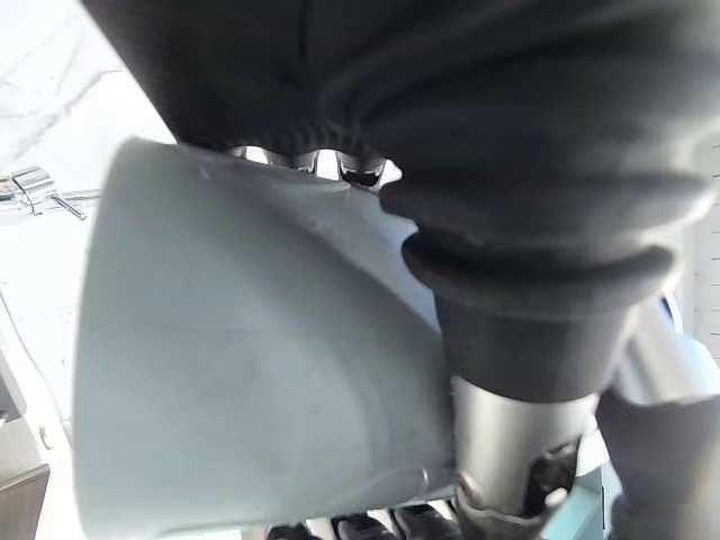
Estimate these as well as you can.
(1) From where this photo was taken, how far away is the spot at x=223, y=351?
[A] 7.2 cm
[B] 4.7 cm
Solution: A
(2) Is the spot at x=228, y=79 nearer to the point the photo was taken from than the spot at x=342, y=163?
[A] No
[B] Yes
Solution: B
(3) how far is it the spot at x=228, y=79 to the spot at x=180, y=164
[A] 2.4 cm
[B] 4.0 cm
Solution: A
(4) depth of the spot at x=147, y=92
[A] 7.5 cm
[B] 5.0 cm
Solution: A
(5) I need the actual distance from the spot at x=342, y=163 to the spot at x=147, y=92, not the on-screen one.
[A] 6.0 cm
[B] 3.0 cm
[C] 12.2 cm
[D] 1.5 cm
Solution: A
